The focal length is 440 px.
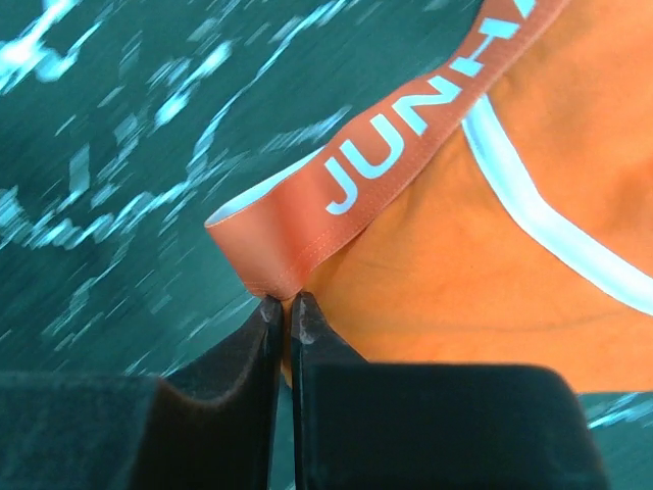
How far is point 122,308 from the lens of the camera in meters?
0.167

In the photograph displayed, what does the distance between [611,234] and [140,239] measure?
0.158m

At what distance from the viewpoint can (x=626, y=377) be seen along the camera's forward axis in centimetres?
14.3

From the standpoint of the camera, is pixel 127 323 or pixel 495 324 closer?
pixel 495 324

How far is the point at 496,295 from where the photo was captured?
5.61 inches

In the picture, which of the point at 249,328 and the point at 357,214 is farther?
the point at 357,214

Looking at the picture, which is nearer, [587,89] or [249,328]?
[249,328]

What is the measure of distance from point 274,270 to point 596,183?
0.331 feet

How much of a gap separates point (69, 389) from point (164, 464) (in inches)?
0.60

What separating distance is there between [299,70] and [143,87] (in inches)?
2.22

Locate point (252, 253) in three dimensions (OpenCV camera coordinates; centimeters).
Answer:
(-2.4, 0.3, 14.3)

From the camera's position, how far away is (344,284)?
0.484ft

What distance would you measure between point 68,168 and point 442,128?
0.134m

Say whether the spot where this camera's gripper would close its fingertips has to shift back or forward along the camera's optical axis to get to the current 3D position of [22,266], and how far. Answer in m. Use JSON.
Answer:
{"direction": "forward", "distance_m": 0.021}

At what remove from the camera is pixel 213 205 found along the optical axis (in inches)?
6.16

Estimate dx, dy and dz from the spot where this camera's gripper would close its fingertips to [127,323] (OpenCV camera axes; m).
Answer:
(-0.064, 0.011, 0.019)

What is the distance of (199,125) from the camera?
153mm

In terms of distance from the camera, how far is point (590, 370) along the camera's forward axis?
0.471 feet

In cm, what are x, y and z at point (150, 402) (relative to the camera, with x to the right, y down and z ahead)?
(-1.5, 1.4, 3.8)

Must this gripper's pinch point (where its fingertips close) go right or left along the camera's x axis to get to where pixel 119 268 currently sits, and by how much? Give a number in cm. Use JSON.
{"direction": "left", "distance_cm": 6.5}

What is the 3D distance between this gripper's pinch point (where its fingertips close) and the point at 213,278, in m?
0.031

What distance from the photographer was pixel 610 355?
0.466 feet

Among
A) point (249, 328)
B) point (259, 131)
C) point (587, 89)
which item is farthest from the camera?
point (259, 131)

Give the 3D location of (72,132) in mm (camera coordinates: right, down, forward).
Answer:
(-94, -42, 159)

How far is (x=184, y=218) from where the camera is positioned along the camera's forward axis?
15.9 centimetres

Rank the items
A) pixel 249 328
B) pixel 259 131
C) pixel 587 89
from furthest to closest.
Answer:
1. pixel 259 131
2. pixel 587 89
3. pixel 249 328

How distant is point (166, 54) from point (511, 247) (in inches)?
5.21
